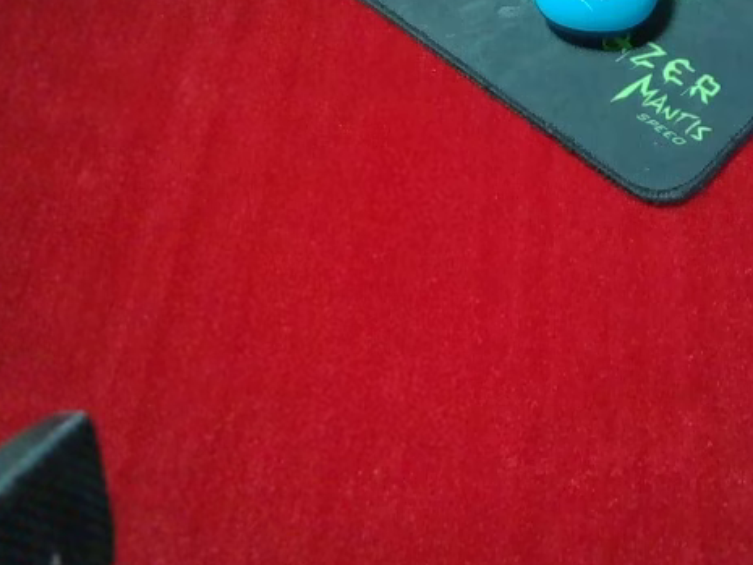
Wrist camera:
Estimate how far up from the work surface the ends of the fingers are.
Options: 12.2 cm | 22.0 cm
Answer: 22.0 cm
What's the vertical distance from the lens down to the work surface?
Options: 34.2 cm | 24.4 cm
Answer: 34.2 cm
